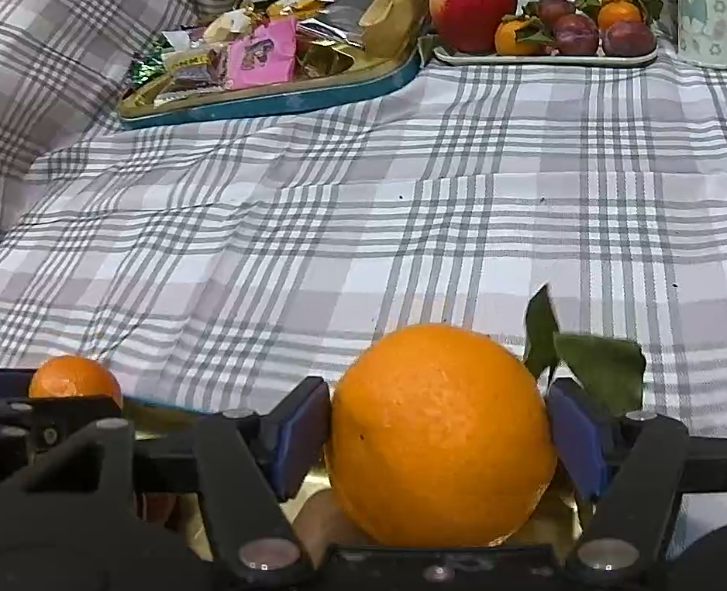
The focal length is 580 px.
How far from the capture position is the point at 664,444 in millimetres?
79

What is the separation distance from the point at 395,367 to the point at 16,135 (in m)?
0.52

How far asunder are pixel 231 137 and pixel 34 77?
8.86 inches

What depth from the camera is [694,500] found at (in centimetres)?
18.0

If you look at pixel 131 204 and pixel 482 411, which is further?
pixel 131 204

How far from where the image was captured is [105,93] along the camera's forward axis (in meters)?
0.53

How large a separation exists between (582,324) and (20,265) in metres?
0.42

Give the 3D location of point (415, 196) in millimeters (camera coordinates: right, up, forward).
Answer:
(31, 59, 344)

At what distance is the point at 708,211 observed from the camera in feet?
0.89

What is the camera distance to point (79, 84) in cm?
50.8

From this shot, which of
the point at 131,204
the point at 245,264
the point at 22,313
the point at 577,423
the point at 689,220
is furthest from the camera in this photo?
the point at 131,204

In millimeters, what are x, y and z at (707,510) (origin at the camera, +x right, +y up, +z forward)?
(122, -83, 175)

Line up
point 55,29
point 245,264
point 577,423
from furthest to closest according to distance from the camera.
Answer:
point 55,29, point 245,264, point 577,423

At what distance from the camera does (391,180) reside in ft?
1.19

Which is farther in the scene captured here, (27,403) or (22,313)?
(22,313)

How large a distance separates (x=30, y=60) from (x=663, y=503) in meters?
0.60

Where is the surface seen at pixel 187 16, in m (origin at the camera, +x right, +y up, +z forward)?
(-0.221, 0.326, 0.616)

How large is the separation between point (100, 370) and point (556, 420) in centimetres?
17.1

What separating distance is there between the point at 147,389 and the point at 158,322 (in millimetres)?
52

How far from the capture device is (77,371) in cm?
20.2

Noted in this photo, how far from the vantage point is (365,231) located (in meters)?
0.34

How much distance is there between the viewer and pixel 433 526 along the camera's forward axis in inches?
4.70

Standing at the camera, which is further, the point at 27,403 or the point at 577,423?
the point at 27,403
